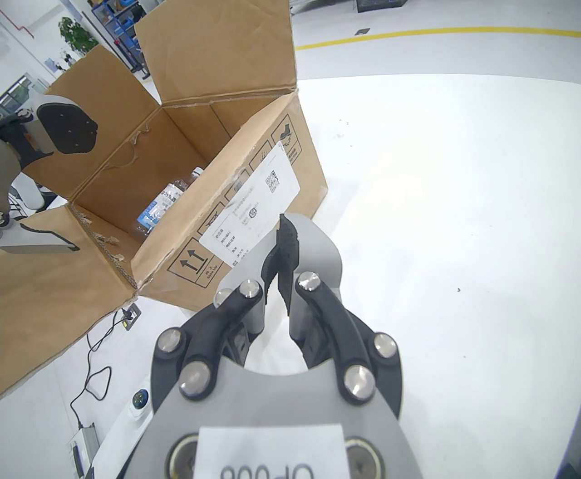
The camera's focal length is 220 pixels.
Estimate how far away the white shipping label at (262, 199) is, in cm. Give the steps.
Actual size ≈ 12.8 cm
Endpoints: (217, 256), (290, 165)
Size in the image = √((290 − 217)² + (256 − 165)²) = 117 px
Depth = focal length × actual size / size in the image = 220 × 12.8 / 117 = 24.1 cm
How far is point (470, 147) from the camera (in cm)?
28.2
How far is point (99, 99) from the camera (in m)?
0.30
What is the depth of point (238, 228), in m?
0.22
